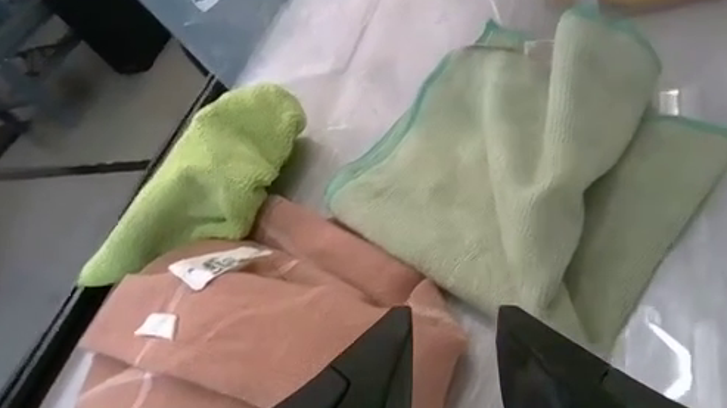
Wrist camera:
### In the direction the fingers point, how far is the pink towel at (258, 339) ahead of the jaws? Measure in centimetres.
about 9.4 centimetres

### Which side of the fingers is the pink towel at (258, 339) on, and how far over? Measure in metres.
0.082 metres to the left

